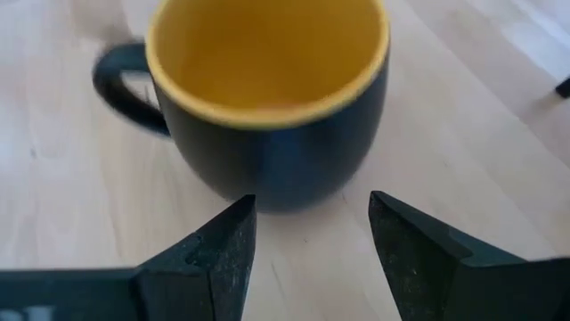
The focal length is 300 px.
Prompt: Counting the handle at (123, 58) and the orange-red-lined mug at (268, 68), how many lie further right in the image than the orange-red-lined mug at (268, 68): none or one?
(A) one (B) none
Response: B

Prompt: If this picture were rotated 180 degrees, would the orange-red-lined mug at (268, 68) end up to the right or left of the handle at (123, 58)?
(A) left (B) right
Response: A

